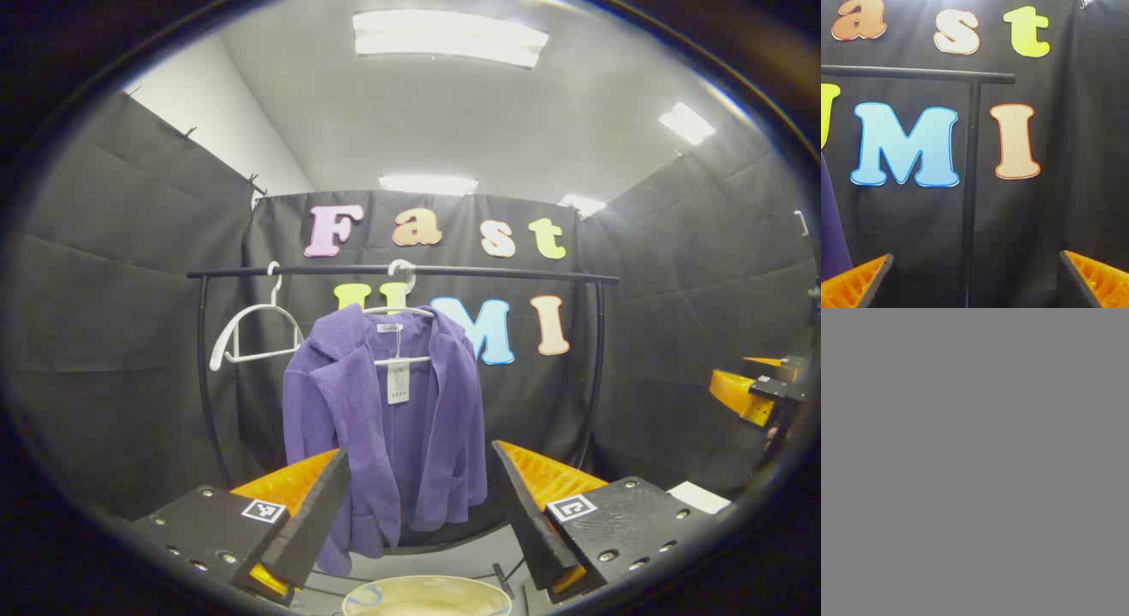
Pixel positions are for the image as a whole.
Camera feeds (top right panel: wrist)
- Is the point at x=1054, y=21 farther from the camera than the point at x=998, y=192? (Y/N)
- Y.
- Tell me how much more distant the point at x=843, y=51 is than the point at x=921, y=298. A rough figure will do.
- 15 cm.
- Distance of the point at x=982, y=275 from the lens? A rough figure will do.
- 104 cm.
- What's the depth to the point at x=921, y=224? A rough figure will do.
- 101 cm.
- From where this photo was taken, how far away is the point at x=886, y=229? A rough figure will do.
- 99 cm.
- How far would I have to move to get from the point at x=843, y=51 to the point at x=886, y=229 in a straight line? A rough figure will do.
- 75 cm.
